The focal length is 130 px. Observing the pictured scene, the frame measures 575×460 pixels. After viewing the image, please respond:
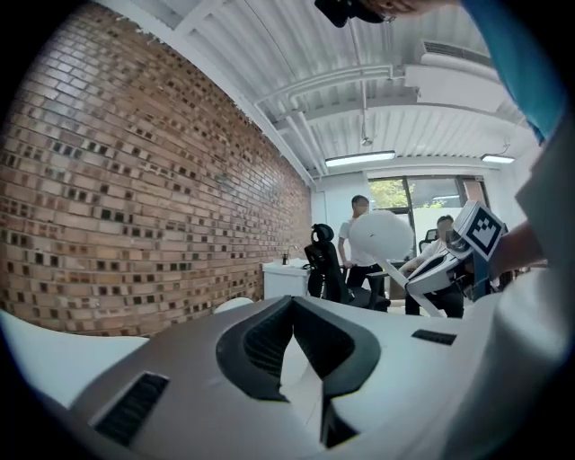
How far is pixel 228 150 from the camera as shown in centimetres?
108.5

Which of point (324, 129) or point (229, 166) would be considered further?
point (324, 129)

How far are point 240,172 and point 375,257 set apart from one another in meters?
1.326

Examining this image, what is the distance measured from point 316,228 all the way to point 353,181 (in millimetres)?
2421

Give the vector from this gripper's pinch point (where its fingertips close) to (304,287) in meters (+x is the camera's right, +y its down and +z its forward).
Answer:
(0.130, 0.562, 1.154)

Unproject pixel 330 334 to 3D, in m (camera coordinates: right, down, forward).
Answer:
(0.022, 0.060, 0.061)

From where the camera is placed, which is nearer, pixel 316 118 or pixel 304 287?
pixel 304 287

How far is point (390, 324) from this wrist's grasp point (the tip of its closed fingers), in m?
0.073

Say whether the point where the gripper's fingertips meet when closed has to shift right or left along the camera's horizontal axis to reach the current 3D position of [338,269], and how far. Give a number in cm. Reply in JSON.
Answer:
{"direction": "right", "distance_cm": 36.6}

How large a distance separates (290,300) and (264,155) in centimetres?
180.6

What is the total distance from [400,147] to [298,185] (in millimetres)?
2324

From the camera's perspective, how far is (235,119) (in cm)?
113.1

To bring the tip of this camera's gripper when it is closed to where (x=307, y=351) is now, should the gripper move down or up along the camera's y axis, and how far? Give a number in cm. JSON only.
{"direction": "down", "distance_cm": 3.9}

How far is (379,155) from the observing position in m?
1.888

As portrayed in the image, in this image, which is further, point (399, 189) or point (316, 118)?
point (399, 189)

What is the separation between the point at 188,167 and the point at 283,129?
1.622 m

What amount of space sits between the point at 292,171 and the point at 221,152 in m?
1.552

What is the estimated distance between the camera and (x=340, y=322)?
0.201ft

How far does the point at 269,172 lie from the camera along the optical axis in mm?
1702

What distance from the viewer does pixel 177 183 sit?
2.304 ft

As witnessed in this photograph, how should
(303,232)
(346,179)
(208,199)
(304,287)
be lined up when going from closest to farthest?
(208,199)
(304,287)
(303,232)
(346,179)

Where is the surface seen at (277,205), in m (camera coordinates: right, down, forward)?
(-0.176, -0.280, 1.834)

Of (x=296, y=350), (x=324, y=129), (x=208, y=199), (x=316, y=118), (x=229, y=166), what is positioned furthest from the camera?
(x=324, y=129)

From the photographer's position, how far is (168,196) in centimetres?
65.3

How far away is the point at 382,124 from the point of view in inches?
66.12

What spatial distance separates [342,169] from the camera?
118.36 inches

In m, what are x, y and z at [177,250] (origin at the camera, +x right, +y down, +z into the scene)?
(-0.701, 0.153, 0.696)
